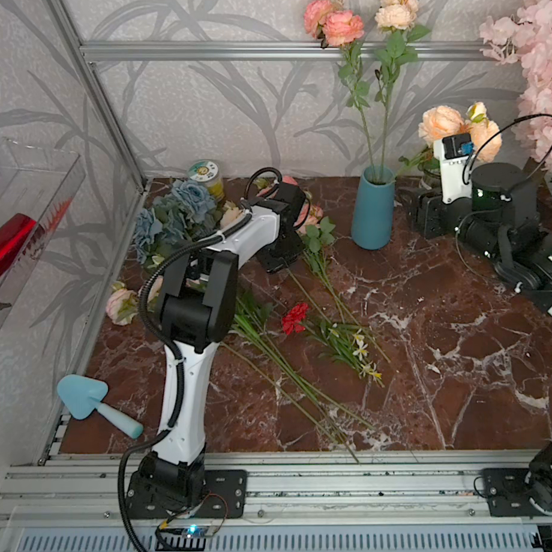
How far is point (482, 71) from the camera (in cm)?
102.8
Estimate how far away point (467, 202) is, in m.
0.60
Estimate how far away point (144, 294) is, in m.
0.54
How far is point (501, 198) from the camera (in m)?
0.50
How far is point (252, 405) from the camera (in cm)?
85.1
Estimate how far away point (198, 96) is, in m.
1.07
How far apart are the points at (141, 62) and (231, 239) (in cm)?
58.9
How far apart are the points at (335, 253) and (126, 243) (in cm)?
53.6
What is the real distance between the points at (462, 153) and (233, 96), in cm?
66.9
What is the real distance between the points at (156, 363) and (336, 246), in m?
0.47
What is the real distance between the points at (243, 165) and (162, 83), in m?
0.30
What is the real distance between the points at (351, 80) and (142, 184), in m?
0.71
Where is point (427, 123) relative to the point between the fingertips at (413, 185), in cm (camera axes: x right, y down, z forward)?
3.1, -10.8, 3.8
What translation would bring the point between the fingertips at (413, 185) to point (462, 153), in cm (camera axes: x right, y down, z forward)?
4.4, -3.3, -12.2
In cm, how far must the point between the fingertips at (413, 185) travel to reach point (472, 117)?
13.6
